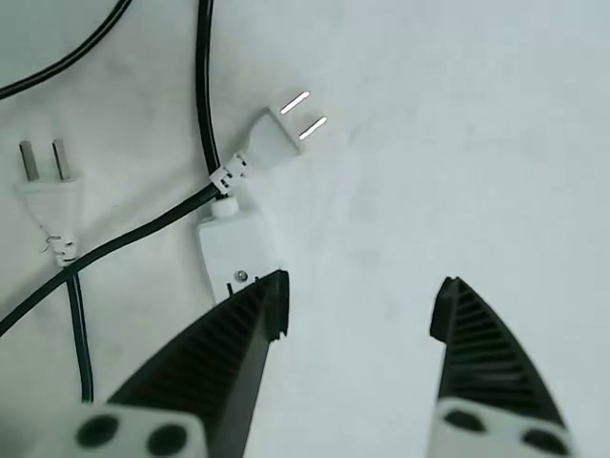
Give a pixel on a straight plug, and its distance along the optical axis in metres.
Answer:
(45, 190), 0.182 metres

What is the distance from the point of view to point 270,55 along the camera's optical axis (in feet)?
0.590

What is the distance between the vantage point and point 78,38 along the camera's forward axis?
6.74 inches

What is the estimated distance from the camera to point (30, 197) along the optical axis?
0.183 meters

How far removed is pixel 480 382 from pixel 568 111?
16.3 centimetres

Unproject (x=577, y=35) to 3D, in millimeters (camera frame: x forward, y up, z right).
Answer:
(189, 85, 116)

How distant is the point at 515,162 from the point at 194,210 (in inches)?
5.88

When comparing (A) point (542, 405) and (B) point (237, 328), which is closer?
(A) point (542, 405)

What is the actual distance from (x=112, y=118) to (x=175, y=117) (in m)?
0.026

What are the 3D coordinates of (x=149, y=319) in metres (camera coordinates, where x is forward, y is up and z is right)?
(0.204, -0.043, -0.078)

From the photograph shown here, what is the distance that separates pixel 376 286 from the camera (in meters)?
0.211

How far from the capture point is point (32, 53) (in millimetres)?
171

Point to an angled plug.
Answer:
[276, 134]

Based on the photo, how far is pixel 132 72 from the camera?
17.6 centimetres

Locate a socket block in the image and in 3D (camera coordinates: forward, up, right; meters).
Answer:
(238,250), at (0.181, -0.009, -0.032)

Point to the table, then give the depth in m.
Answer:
[477, 143], 0.197 m

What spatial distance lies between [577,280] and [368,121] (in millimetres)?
136

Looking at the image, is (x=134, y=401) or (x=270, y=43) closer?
(x=134, y=401)

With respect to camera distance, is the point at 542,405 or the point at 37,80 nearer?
the point at 542,405

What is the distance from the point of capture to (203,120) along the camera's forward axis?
179mm

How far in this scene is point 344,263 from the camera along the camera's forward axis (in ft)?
0.676
